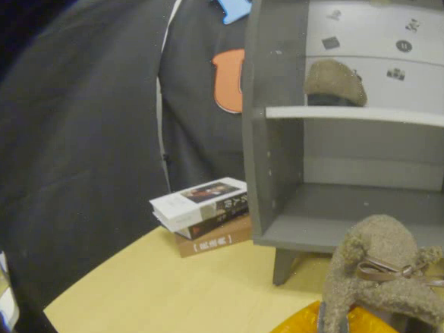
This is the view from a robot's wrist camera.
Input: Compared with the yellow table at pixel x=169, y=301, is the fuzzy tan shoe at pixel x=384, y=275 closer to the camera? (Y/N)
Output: Y
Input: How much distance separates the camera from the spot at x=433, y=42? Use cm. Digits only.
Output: 35.8
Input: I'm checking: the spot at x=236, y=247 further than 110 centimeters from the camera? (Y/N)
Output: N
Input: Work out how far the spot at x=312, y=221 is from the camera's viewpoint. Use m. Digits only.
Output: 0.378
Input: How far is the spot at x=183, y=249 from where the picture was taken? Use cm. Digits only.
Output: 56.9
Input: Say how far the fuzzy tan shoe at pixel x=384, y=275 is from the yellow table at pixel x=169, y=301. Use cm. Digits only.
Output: 42.1
